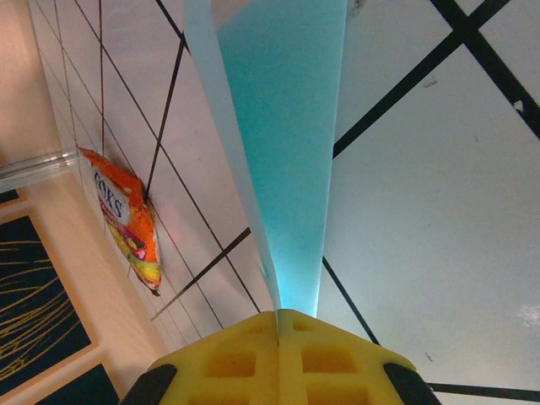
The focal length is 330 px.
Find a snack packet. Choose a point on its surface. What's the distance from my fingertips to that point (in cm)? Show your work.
Where the fingertips would meet: at (277, 329), depth ≈ 9.3 cm
Snack packet: at (128, 217), depth ≈ 33.1 cm
Ahead = object depth - fingertip depth = 33.1 - 9.3 = 23.8 cm
Right of the fingertips ≈ -14.3 cm
Down from the fingertips ≈ -2.3 cm
Total distance = sqrt(ahead^2 + right^2 + down^2) = sqrt(23.8^2 + (-14.3)^2 + (-2.3)^2) = 27.9 cm
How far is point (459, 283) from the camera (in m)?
0.107
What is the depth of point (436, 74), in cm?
8.8
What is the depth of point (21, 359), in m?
0.618
